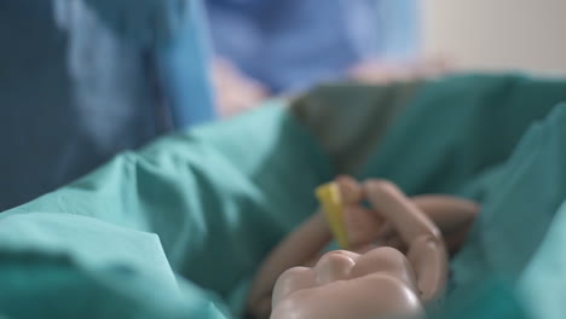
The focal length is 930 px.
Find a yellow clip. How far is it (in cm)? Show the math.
Location: (333, 212)
Edges: (325, 184), (345, 248)
Apparent span = sqrt((345 - 325)^2 + (248 - 184)^2) = 67 px
Real span ≈ 4.8 cm
Distance from the camera = focal length * real span / apparent span = 930 * 4.8 / 67 = 66.6 cm
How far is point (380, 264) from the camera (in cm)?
51.0
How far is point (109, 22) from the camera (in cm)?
75.0
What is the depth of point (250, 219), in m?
0.71
